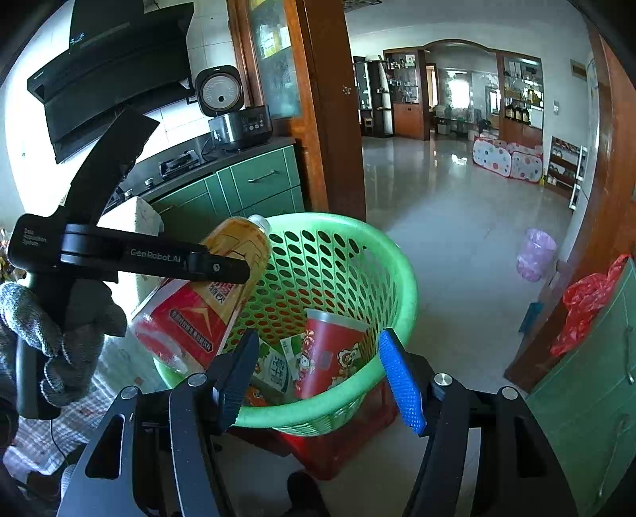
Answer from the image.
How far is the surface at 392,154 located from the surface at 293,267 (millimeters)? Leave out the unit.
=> 3655
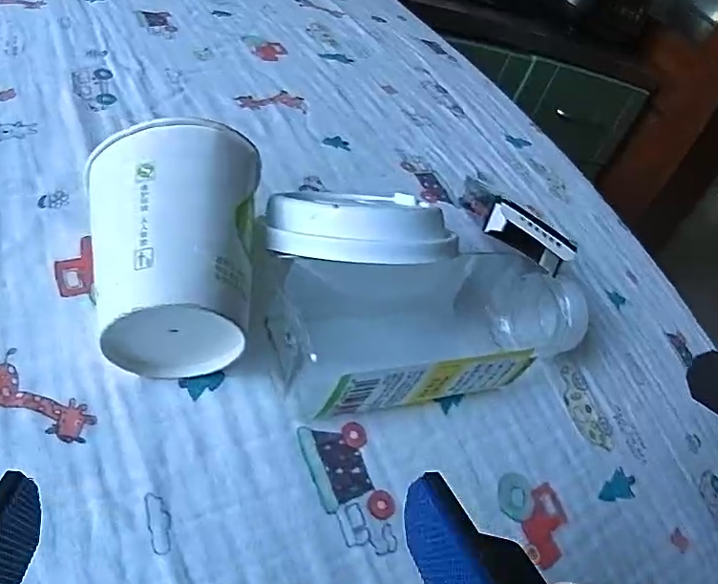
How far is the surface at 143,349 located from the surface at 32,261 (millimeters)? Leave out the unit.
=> 78
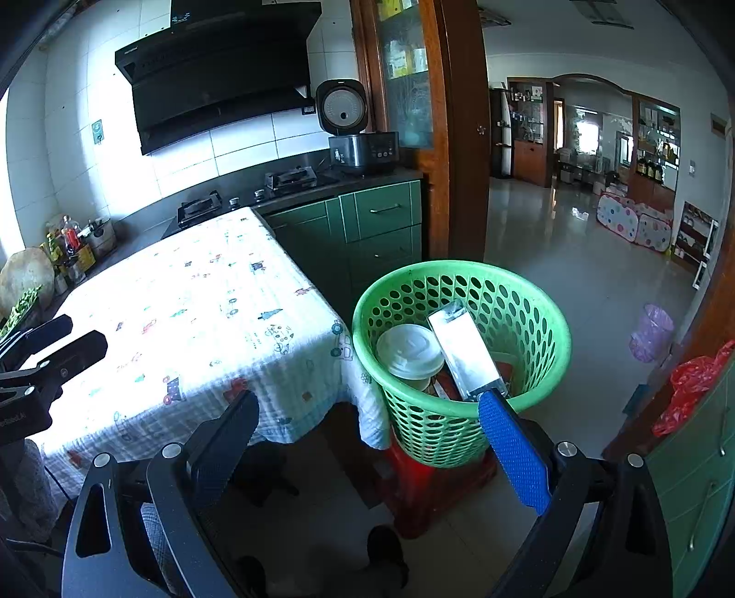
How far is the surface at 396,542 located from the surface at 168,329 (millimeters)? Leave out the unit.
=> 814
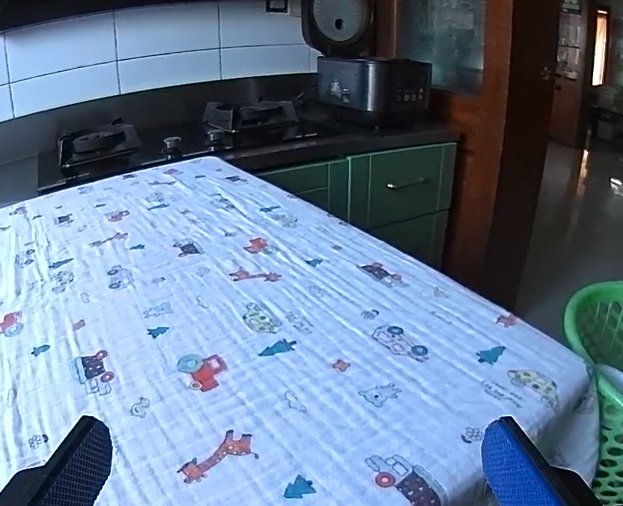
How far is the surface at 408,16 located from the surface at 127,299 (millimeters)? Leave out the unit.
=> 1376
